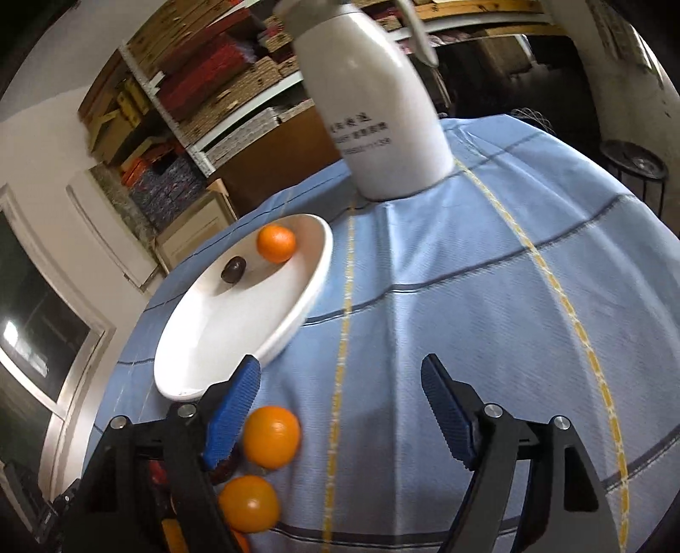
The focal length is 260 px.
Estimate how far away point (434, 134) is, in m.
0.254
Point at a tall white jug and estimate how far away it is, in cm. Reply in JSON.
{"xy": [378, 106], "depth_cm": 22.4}
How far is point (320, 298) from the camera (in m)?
0.239
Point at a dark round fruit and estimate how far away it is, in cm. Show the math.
Position in the image: (234, 270)
Edge pixels: (227, 283), (241, 256)
Size in pixels = sqrt((241 - 227)^2 + (283 - 256)^2) = 30 px
Actual size ≈ 4.0 cm
Distance from the camera = focal length * actual size / size in pixels = 260 * 4.0 / 30 = 34.7 cm
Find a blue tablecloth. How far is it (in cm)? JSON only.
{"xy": [489, 298], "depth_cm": 15.2}
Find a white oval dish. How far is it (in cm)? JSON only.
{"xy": [204, 336], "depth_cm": 28.7}
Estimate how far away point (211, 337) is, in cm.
27.8
